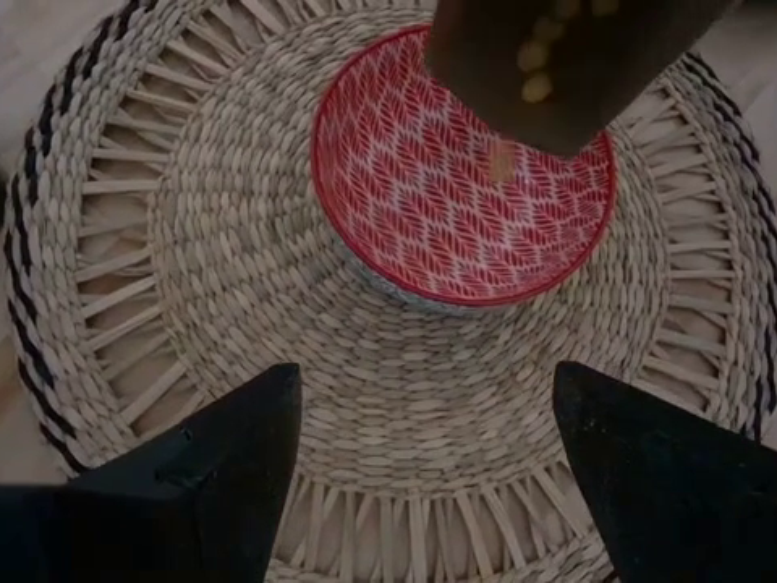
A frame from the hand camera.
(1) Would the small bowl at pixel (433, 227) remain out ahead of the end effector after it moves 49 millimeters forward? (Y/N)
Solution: Y
